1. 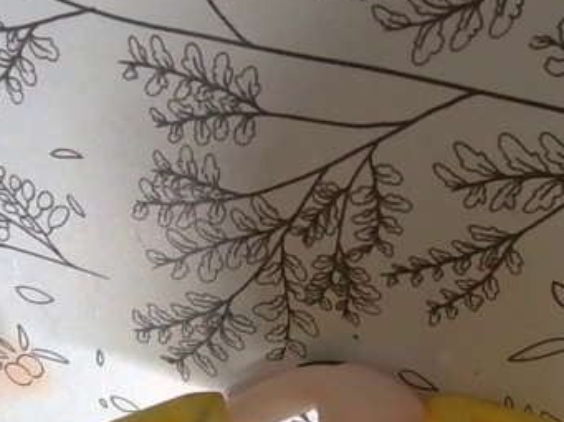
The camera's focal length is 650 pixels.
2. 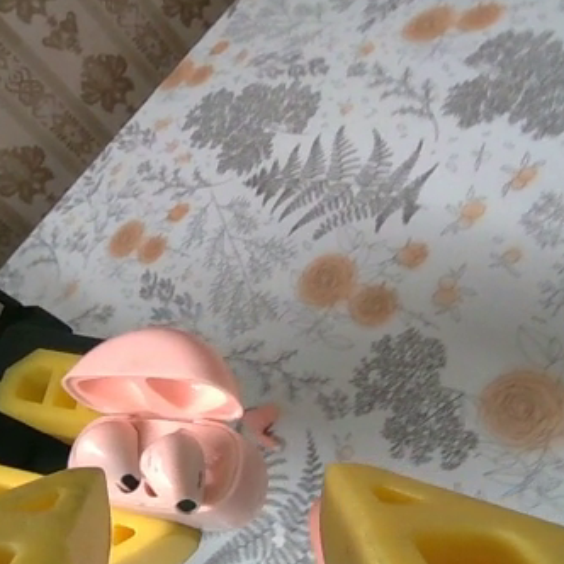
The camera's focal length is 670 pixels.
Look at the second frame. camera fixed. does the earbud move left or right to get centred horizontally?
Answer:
right
